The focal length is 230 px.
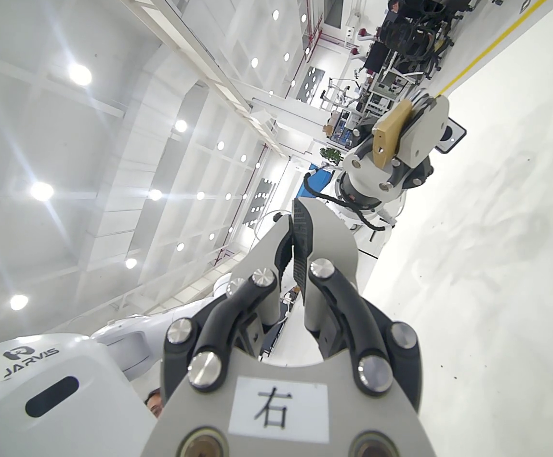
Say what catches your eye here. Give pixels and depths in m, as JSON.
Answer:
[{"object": "lock", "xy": [390, 133], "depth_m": 0.161}, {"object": "small dark keyhole", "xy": [380, 149], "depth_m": 0.176}]

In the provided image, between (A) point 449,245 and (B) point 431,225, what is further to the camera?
(B) point 431,225

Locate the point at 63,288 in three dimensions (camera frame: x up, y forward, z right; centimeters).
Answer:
(-89.3, 333.1, -314.8)

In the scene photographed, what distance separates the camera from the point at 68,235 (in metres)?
3.10

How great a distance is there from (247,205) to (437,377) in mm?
6759

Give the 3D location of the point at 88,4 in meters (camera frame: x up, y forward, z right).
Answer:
(2.284, 2.038, -1.940)

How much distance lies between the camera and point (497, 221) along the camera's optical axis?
10.32 inches

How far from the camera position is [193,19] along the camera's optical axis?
290.4cm

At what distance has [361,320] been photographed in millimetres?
70

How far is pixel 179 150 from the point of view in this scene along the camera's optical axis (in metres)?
4.08

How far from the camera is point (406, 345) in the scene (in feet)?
0.22

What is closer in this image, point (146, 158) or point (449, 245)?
point (449, 245)

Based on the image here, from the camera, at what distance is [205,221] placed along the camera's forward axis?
591.2cm

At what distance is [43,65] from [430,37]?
15.839ft

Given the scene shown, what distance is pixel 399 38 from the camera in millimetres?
3173

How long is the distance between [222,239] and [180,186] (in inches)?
101.23

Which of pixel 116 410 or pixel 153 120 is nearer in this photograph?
pixel 116 410

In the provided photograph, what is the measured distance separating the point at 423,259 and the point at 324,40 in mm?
7513
